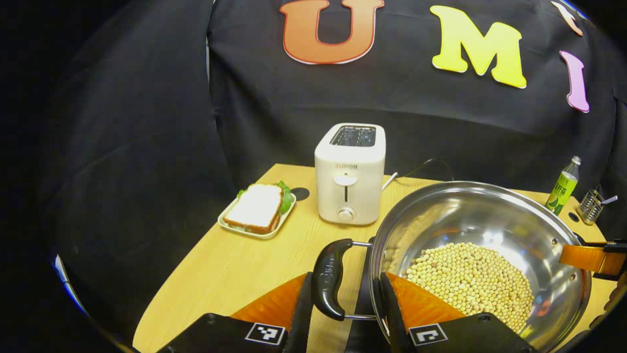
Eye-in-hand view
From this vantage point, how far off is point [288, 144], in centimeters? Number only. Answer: 66.4
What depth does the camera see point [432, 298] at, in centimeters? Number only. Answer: 8.8
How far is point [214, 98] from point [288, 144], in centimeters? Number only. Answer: 31.6
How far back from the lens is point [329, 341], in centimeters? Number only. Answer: 17.3
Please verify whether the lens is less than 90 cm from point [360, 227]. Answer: Yes
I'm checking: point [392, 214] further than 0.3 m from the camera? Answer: No
